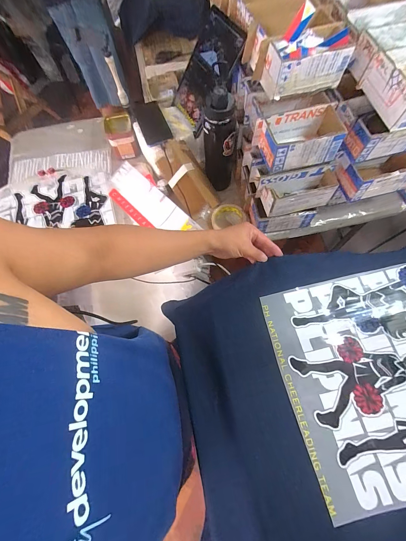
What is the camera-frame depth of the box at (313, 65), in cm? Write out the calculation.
Opposite edges: (262, 70), (354, 51)
Real span across the line of sight ≈ 19.4 cm
Span in pixels = √((354 − 262)² + (70 − 51)²) = 94 px
Focal length ≈ 250 px
Depth = focal length × real span / span in pixels = 250 × 19.4 / 94 = 51.6 cm
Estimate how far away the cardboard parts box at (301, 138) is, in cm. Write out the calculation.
Opposite edges: (258, 150), (346, 129)
Real span across the line of sight ≈ 19.9 cm
Span in pixels = √((346 − 258)² + (150 − 129)²) = 90 px
Depth = focal length × real span / span in pixels = 250 × 19.9 / 90 = 55.3 cm
